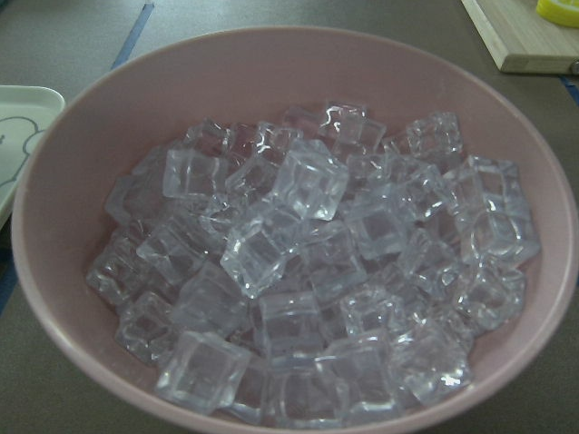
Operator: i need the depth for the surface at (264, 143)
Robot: The surface at (264, 143) lies at roughly 22.4 cm from the camera.
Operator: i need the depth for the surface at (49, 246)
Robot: The surface at (49, 246) lies at roughly 15.3 cm from the camera.
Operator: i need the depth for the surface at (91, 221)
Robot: The surface at (91, 221) lies at roughly 18.5 cm from the camera.
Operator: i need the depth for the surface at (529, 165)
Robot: The surface at (529, 165) lies at roughly 17.0 cm from the camera.
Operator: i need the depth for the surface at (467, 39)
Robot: The surface at (467, 39) lies at roughly 41.7 cm from the camera.
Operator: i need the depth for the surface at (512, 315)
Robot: The surface at (512, 315) lies at roughly 14.6 cm from the camera.
